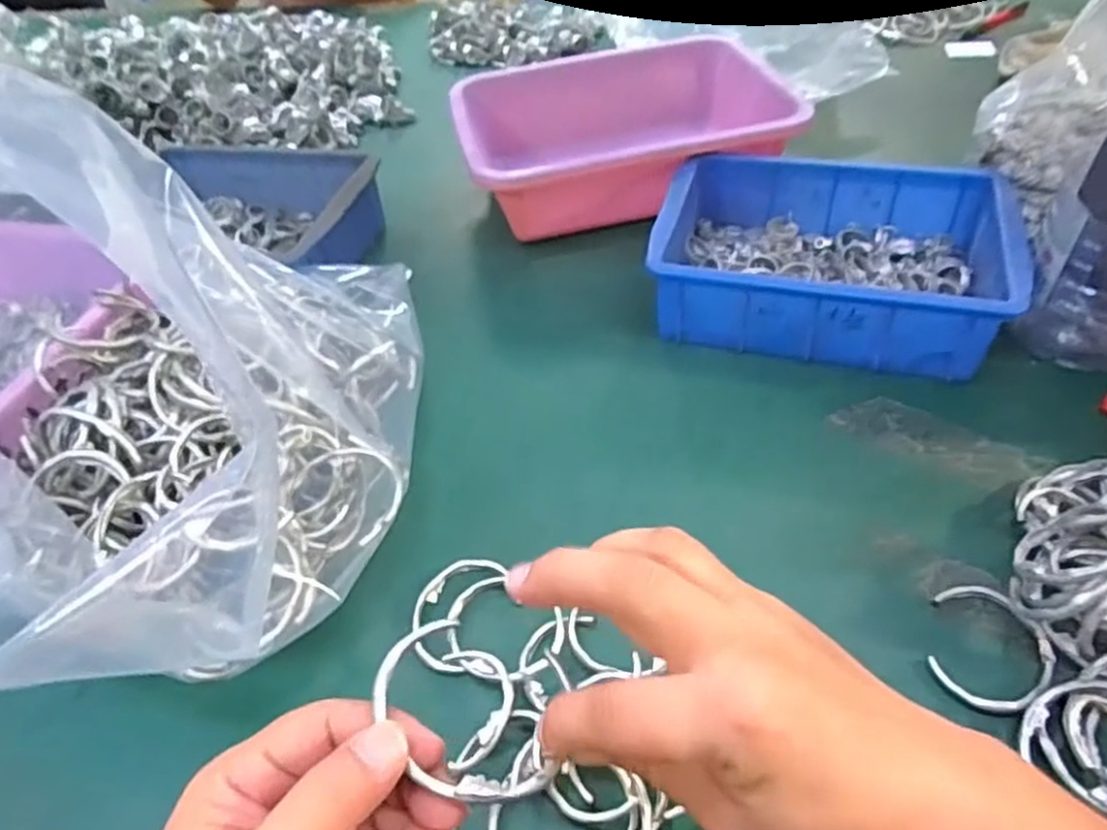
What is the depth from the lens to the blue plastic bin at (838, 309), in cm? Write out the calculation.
Opposite edges: (646, 256), (1034, 278)
Real span across the view ≈ 29.3 cm
Span in the image = sqrt((1034 - 646)^2 + (278 - 256)^2) = 389 px
Focal length ≈ 720 px
Depth = focal length * real span / span in the image = 720 * 29.3 / 389 = 54.2 cm
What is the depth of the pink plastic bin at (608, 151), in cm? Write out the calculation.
Opposite edges: (468, 171), (811, 103)
Real span across the view ≈ 33.5 cm
Span in the image = sqrt((811 - 468)^2 + (171 - 103)^2) = 350 px
Depth = focal length * real span / span in the image = 720 * 33.5 / 350 = 68.9 cm
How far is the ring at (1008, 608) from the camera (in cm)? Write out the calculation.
Opposite edges: (926, 658), (1057, 658)
Real span across the view ≈ 6.6 cm
Span in the image = 1057 - 926 = 131 px
Depth = focal length * real span / span in the image = 720 * 6.6 / 131 = 36.3 cm
